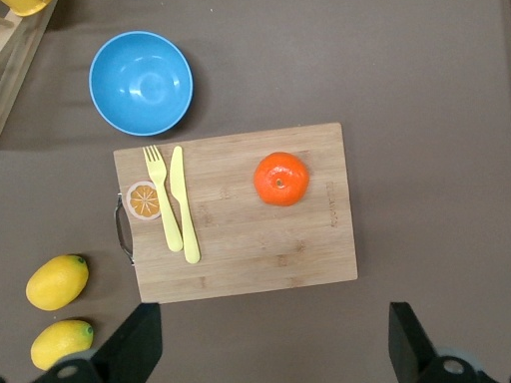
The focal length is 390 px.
To get the cutting board near column 258, row 245 to the orange near column 280, row 178, which way does it have to go in the frame: down or up?
a. up
b. down

a

At a 3.9 cm opening, is the orange near column 280, row 178 too wide for the gripper fingers?
a. No
b. Yes

b

